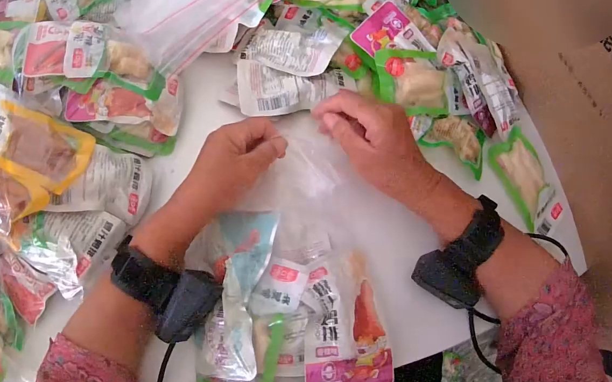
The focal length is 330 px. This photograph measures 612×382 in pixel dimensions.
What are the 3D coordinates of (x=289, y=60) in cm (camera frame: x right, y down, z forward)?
(-1.6, -15.4, 37.0)

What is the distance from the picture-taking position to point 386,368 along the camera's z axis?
260mm

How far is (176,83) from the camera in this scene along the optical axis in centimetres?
34.9

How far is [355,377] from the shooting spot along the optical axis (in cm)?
24.9

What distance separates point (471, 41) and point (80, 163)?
1.599 ft

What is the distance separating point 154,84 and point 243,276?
8.90 inches

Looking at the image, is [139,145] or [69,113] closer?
[69,113]

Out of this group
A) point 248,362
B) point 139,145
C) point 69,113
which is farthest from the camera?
point 139,145

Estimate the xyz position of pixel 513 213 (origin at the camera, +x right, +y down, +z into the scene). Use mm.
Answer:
(247, 31, 334)

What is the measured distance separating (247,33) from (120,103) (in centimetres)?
19.4

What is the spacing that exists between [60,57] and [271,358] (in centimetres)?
35.9

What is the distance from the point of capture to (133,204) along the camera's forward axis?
29.4cm

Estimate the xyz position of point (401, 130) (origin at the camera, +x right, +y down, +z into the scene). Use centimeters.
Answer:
(8.3, -5.0, 27.3)

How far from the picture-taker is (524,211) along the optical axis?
33.3 cm

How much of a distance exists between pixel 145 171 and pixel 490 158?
393 millimetres

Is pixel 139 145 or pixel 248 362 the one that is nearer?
pixel 248 362

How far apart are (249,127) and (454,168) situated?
0.230 m

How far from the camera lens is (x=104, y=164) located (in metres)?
0.276

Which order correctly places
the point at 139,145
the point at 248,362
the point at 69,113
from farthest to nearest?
the point at 139,145, the point at 69,113, the point at 248,362

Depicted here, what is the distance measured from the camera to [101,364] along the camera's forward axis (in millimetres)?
207

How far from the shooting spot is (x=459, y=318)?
0.967 feet

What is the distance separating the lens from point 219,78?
375 millimetres

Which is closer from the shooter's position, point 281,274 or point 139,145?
point 281,274
